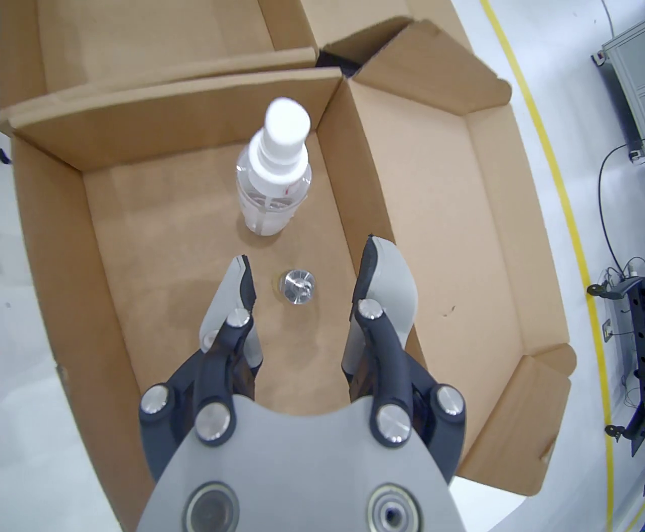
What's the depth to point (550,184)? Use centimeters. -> 124.1 centimetres.
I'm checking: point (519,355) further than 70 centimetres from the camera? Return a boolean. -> False
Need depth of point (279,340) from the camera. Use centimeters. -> 21.7 centimetres.
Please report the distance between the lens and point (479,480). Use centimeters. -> 16.9 centimetres.
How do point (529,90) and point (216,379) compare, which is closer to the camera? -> Point (216,379).
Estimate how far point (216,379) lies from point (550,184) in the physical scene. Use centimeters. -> 183.5 centimetres.
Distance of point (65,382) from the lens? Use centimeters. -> 12.4 centimetres.
